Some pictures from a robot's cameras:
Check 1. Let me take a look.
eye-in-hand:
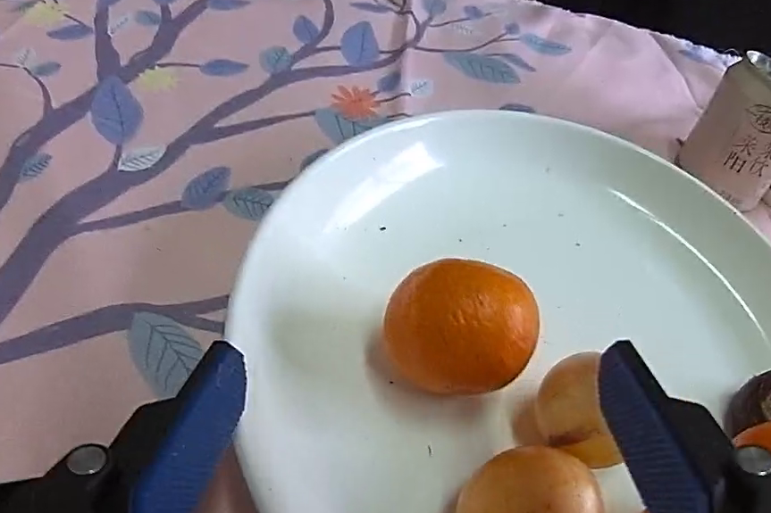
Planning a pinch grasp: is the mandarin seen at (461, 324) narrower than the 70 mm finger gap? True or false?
True.
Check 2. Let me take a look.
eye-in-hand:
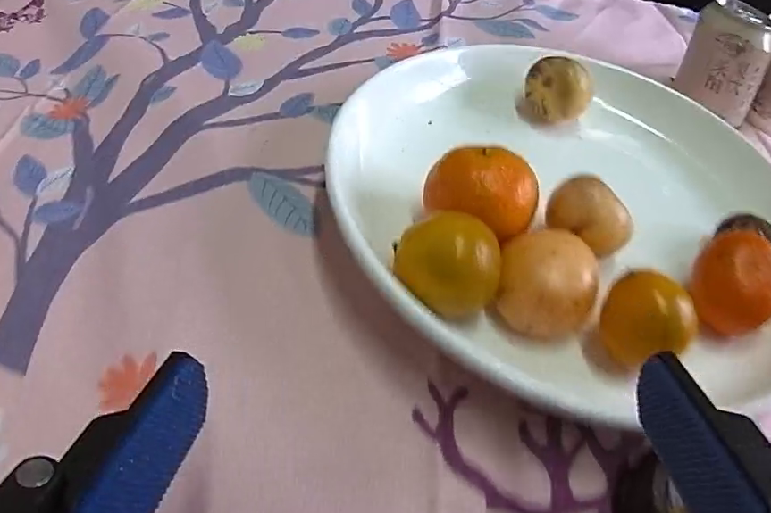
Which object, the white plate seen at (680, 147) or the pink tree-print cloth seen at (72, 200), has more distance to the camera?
Given the white plate seen at (680, 147) and the pink tree-print cloth seen at (72, 200), the farther one from the lens is the white plate.
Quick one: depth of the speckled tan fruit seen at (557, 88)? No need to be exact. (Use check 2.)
Along the camera's viewing axis, the speckled tan fruit seen at (557, 88) is 308 mm out.
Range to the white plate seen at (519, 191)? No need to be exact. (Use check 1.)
The white plate seen at (519, 191) lies at roughly 253 mm from the camera.
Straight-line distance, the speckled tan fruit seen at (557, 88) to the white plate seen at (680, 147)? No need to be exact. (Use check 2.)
The actual distance between the speckled tan fruit seen at (557, 88) and the white plate seen at (680, 147) is close to 89 mm.
